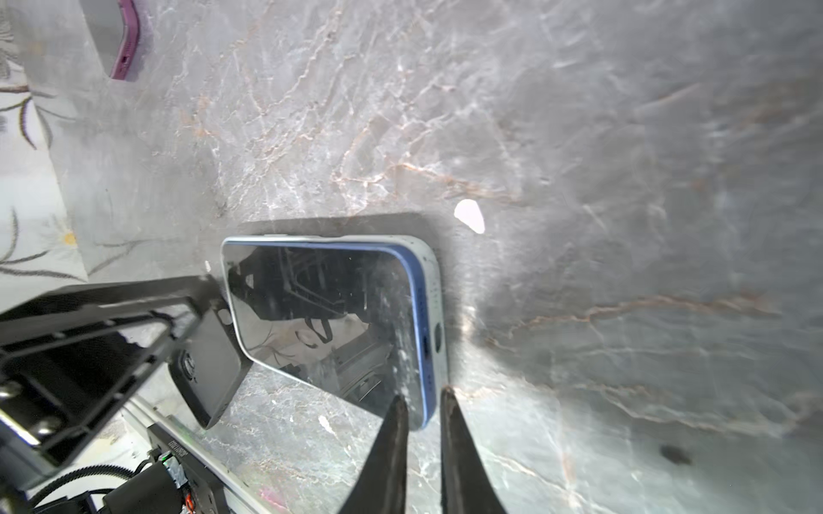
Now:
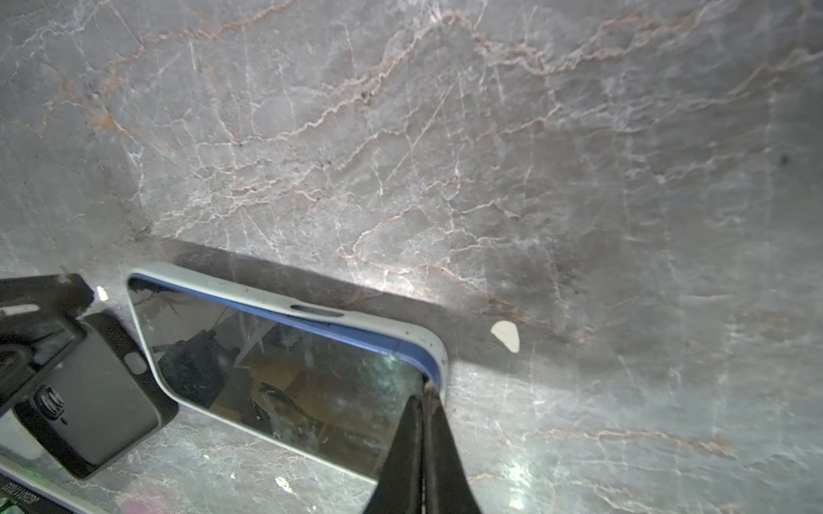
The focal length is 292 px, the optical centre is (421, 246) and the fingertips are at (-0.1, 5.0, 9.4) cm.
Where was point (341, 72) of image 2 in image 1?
[313, 25]
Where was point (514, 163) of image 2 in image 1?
[440, 38]
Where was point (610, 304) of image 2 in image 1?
[559, 147]
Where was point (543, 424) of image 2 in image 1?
[524, 312]
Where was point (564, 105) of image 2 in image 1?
out of view
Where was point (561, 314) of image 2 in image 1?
[514, 175]
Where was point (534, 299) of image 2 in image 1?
[486, 167]
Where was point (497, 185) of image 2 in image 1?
[432, 64]
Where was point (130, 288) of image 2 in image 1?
[222, 256]
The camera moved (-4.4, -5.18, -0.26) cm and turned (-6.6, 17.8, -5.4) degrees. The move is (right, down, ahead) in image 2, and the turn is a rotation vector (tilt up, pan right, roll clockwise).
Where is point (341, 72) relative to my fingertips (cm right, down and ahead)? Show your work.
In image 1: (313, 25)
Lens distortion: small
With the camera's turn undone = (313, 25) rotated by (6.6, -17.8, 5.4) degrees = (202, -103)
Shift in y = -103 - 72 = -175 px
Pixels from centre = -103 - 246 = -349 px
Depth = (focal length × move down - pixels from centre × move ahead) / shift = (292 × (-5.18) - (-349) × (-0.26)) / (-175) = (-1512.56 - 90.74) / (-175) = -1603.3 / (-175) = 9.2 cm
Right of the camera ≈ -2.5 cm
Down from the camera ≈ -5.1 cm
Offset = (right, down, depth) - fingertips = (-2.5, -5.1, 9.2) - (-0.1, 5.0, 9.4) = (-2.4, -10.1, -0.2) cm
Between the fingers? no
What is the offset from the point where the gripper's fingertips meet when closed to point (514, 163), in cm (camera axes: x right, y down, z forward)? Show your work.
In image 1: (440, 38)
Lens distortion: small
With the camera's turn undone = (440, 38) rotated by (6.6, -17.8, 5.4) degrees = (369, -24)
Shift in y = -24 - 163 = -187 px
Pixels from centre = -24 - 246 = -270 px
Depth = (focal length × move down - pixels from centre × move ahead) / shift = (292 × (-5.18) - (-270) × (-0.26)) / (-187) = (-1512.56 - 70.2) / (-187) = -1582.76 / (-187) = 8.5 cm
Right of the camera ≈ 2.7 cm
Down from the camera ≈ -2.2 cm
Offset = (right, down, depth) - fingertips = (2.7, -2.2, 8.5) - (-0.1, 5.0, 9.4) = (2.8, -7.2, -0.9) cm
Between the fingers? no
